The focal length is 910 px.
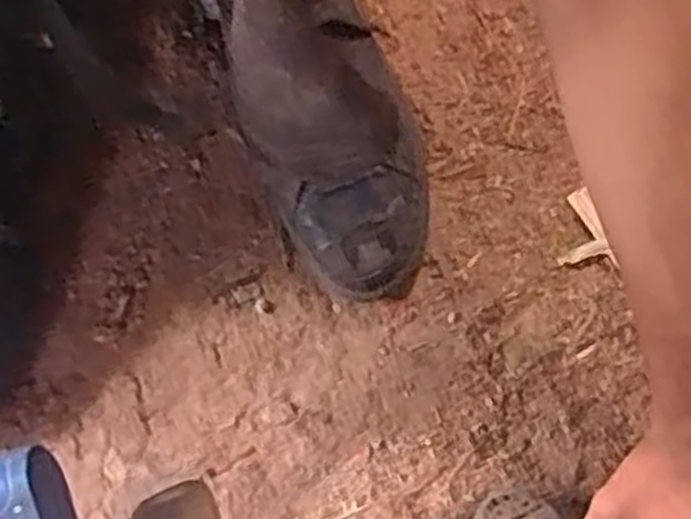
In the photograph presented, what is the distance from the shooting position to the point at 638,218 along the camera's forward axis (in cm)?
43.3

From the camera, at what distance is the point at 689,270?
1.454ft

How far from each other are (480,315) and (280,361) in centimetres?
13.9

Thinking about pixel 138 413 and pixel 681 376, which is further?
pixel 138 413

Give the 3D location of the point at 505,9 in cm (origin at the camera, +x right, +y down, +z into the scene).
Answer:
(11.9, -18.4, 66.7)

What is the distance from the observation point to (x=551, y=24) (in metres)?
0.41

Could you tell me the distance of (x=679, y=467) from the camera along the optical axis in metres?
0.49

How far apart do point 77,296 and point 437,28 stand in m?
0.32

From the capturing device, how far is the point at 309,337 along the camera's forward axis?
0.63 meters

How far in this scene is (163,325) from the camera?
0.65 metres

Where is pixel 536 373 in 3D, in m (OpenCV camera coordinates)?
(0.128, 0.077, 0.600)

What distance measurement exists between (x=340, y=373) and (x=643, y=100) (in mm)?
303

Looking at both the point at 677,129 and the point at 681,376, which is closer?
the point at 677,129

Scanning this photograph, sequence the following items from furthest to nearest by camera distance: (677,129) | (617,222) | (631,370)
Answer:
(631,370) > (617,222) > (677,129)

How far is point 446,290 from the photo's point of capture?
2.053ft

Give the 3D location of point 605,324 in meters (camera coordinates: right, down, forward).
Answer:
(0.175, 0.044, 0.598)

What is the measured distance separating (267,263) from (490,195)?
0.16m

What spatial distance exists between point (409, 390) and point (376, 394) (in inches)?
0.88

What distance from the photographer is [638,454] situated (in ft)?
1.64

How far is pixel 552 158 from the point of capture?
638mm

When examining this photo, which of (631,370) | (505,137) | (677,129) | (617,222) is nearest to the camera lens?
(677,129)

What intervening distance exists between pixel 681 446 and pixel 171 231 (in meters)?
0.38

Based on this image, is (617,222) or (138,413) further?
(138,413)
